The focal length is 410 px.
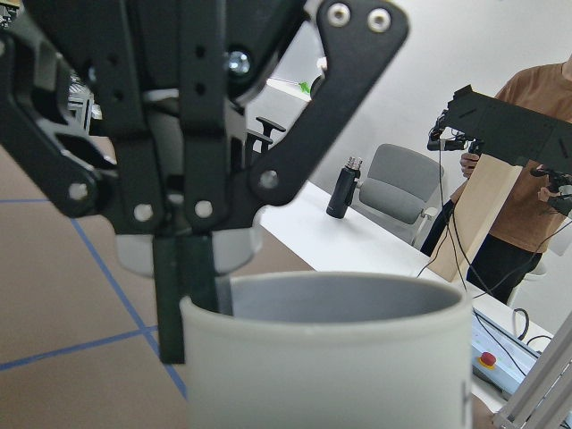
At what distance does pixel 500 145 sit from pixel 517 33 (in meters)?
1.516

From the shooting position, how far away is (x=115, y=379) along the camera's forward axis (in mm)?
491

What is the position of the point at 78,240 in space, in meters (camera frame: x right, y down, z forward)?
(-0.364, 0.048, 0.720)

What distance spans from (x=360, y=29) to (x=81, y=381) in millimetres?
510

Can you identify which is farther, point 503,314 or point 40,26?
point 503,314

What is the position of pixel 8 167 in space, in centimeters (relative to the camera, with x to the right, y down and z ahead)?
(-59.7, -9.8, 88.4)

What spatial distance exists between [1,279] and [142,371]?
0.257 meters

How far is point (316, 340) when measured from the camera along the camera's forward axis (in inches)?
3.90

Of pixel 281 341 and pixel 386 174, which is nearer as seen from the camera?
pixel 281 341

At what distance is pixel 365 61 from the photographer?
0.107 metres

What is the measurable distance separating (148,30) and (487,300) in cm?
134.1

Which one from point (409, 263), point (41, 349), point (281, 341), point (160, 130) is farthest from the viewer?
point (409, 263)

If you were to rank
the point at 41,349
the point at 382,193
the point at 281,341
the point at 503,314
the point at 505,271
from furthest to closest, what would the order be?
the point at 382,193, the point at 505,271, the point at 503,314, the point at 41,349, the point at 281,341

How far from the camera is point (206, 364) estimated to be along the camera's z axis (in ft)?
0.358

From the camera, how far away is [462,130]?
1.239 m

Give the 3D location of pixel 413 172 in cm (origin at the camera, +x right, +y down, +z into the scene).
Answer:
(79.0, -25.7, 258.6)

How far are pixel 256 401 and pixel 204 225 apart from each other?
0.161ft

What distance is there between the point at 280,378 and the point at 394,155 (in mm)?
2643

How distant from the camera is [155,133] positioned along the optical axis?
4.72 inches

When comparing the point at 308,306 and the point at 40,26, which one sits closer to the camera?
the point at 40,26

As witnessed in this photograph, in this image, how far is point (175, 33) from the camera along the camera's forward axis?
4.39 inches

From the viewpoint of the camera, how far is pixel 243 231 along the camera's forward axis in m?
0.122

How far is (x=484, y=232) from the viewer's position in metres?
1.272
